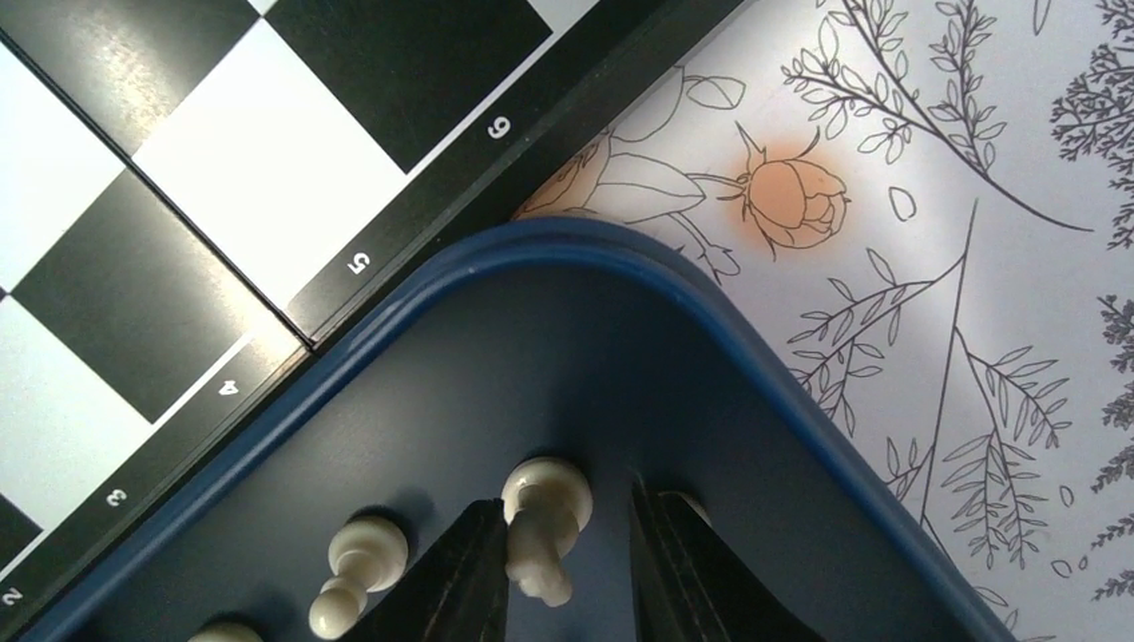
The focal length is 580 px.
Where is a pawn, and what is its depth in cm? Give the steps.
Pixel: (548, 502)
Edges: (546, 458), (546, 603)
Size in the image = 603 - 458 = 145 px
True size ≈ 2.7 cm
Distance = focal length * true size / size in the image = 580 * 2.7 / 145 = 10.8 cm
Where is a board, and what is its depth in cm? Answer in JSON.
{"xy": [257, 143], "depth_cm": 9.1}
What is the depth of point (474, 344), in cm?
10.7
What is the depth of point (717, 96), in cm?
10.3
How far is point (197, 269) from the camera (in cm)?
9.5
